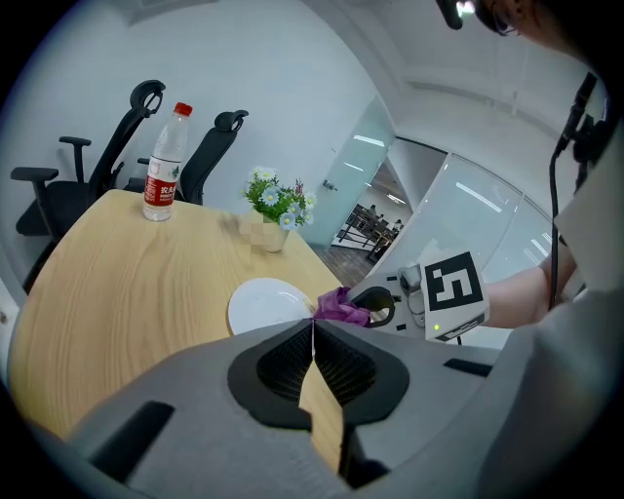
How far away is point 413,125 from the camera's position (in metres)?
1.69

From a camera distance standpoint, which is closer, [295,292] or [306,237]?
[295,292]

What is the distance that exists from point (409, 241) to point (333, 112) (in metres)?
1.82

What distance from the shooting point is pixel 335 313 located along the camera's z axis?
18.8 centimetres

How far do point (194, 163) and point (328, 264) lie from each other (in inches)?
80.41

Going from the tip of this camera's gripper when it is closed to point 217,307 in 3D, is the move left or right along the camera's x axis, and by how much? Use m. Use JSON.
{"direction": "left", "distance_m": 0.140}

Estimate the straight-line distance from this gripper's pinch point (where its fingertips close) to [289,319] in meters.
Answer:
0.14

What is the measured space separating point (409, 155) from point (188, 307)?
10.057 ft

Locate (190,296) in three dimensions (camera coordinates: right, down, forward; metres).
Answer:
(-0.167, 0.069, 0.163)

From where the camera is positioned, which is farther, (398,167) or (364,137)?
(398,167)

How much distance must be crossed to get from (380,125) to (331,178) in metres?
1.15

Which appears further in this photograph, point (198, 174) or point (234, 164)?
point (234, 164)

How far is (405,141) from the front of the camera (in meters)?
1.88

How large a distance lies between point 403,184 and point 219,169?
285.4 centimetres

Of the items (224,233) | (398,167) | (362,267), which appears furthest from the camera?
(362,267)

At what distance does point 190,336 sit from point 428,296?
262mm

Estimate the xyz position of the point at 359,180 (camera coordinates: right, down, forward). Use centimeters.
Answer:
(71.0, -100.7, 208.1)

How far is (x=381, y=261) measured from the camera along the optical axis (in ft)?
6.62

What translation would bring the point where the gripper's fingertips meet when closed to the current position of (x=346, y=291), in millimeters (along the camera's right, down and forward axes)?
(46, 18, 115)

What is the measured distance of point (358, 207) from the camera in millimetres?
2722

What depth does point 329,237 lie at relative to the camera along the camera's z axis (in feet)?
8.13

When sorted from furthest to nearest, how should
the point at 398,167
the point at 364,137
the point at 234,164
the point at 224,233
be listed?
the point at 398,167 → the point at 364,137 → the point at 234,164 → the point at 224,233

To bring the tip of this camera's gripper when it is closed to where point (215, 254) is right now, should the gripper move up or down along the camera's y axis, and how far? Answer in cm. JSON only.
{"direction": "up", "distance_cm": 3.8}

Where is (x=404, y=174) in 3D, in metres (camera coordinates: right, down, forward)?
(1.671, -1.316, 2.290)

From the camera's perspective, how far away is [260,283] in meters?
0.25

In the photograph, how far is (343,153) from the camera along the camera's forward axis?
5.425 feet

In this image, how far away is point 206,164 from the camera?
0.69 m
